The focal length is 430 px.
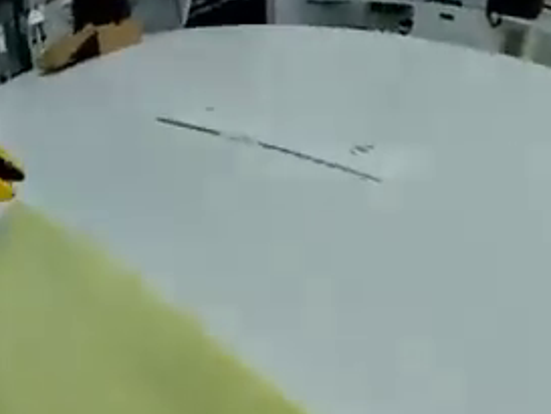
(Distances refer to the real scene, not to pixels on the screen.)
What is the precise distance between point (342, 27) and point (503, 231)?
274.1 centimetres

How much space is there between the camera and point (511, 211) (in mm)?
237

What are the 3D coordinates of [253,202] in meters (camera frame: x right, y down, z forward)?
(-0.014, -0.003, 0.273)

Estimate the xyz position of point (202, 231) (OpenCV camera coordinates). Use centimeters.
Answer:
(-4.3, 1.3, 25.4)

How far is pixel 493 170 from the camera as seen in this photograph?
0.29 m

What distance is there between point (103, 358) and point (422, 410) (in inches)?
5.33

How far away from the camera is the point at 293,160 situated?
1.055ft

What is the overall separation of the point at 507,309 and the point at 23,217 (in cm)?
34.5

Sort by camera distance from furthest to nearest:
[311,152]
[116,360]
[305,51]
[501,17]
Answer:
[501,17]
[305,51]
[311,152]
[116,360]

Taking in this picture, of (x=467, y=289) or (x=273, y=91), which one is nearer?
(x=467, y=289)

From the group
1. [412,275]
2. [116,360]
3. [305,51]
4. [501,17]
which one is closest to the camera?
[116,360]

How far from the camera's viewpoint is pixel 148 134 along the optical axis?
42.2 centimetres

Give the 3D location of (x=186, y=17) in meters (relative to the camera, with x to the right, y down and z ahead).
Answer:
(-0.345, -0.682, 1.404)

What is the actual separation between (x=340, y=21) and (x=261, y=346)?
2.81 metres

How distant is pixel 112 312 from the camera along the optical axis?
0.645ft

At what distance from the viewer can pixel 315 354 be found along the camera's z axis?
0.16m

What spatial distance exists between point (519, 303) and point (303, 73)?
45.4cm

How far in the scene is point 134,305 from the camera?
20.0 centimetres

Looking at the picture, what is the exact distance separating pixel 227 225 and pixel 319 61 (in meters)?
0.44

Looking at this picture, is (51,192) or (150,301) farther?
(51,192)

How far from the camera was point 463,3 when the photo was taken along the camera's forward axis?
1.87 meters

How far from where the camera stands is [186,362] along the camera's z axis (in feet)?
0.54

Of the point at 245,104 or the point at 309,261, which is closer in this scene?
the point at 309,261
